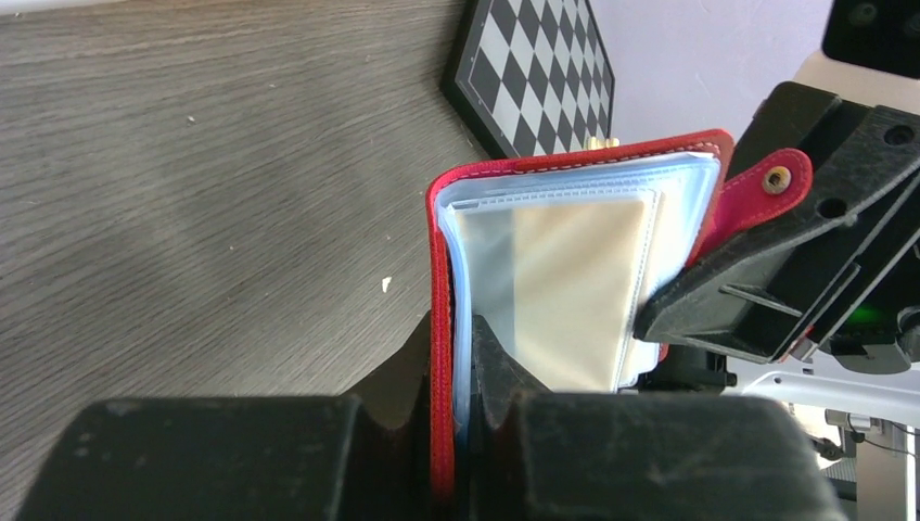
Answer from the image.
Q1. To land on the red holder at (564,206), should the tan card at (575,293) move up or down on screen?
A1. Up

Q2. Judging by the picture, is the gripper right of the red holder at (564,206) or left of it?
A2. Left

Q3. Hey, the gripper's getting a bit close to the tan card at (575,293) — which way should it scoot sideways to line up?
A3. Right

